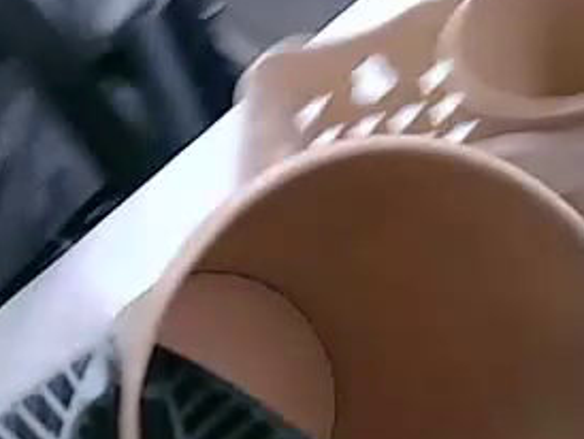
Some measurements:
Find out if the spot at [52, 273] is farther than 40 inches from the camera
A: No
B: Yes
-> A: No
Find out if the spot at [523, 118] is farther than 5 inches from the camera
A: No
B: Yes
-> B: Yes
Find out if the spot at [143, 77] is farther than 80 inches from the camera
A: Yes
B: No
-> B: No
